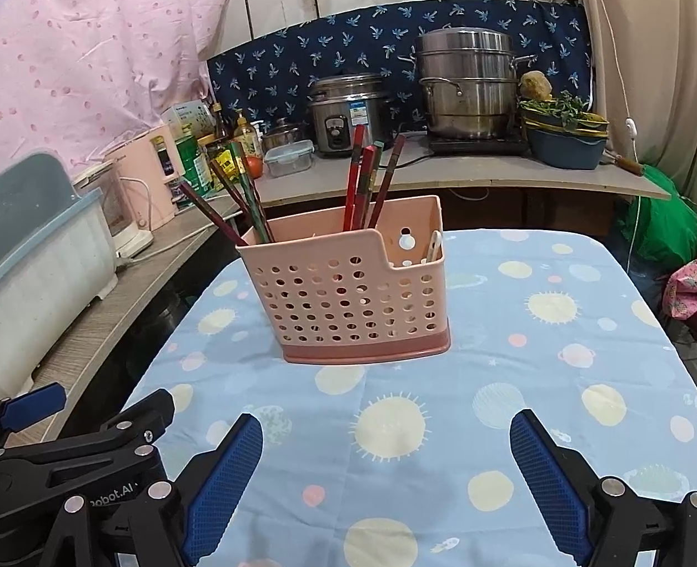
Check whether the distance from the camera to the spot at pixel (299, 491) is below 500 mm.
yes
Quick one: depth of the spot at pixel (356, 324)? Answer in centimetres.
Close to 32.9 cm.
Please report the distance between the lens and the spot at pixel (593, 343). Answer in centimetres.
The depth is 29.4 cm.
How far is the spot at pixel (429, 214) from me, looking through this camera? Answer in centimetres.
Looks like 32.1 cm.
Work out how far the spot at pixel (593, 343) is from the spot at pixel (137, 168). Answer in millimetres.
Best guess: 936 mm.
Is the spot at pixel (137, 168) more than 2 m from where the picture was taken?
no
